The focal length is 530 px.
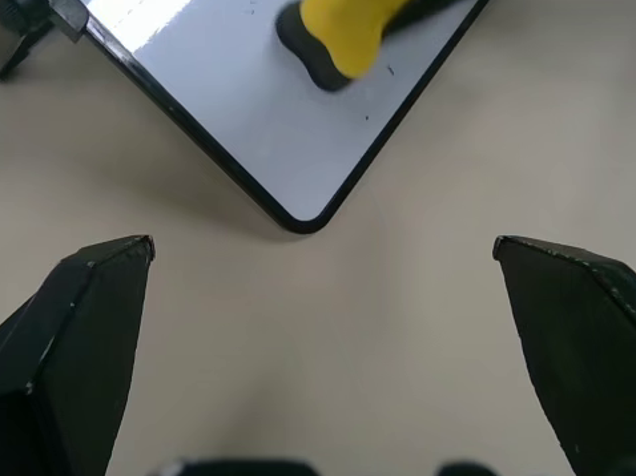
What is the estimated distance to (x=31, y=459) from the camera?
6.1 centimetres

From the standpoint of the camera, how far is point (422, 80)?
0.612ft

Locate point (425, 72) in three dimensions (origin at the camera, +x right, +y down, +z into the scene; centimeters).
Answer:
(3.8, -6.0, 18.7)

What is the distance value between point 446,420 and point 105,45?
0.434 feet

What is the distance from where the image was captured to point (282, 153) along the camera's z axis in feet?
0.525

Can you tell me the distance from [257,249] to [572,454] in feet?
0.344

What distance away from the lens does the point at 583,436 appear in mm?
79

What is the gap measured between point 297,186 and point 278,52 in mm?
43

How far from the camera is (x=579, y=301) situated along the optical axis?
3.15 inches

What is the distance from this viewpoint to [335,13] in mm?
163

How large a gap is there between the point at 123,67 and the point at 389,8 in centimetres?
9.0

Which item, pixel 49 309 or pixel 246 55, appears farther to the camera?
pixel 246 55

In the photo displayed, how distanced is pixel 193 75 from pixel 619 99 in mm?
147

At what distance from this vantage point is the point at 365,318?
155 millimetres

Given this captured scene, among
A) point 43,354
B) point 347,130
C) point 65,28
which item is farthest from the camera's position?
point 347,130

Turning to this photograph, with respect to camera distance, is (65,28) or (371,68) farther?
(371,68)

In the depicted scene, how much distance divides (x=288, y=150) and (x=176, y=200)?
4.2cm

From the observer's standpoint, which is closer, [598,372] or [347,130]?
[598,372]

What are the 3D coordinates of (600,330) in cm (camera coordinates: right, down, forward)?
(3.9, 1.3, 7.5)

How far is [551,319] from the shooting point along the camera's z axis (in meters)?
0.087

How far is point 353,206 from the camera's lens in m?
0.171

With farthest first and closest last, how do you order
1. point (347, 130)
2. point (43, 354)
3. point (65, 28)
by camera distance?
point (347, 130) → point (65, 28) → point (43, 354)

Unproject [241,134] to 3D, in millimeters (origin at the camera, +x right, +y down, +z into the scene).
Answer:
(-23, -31, 154)
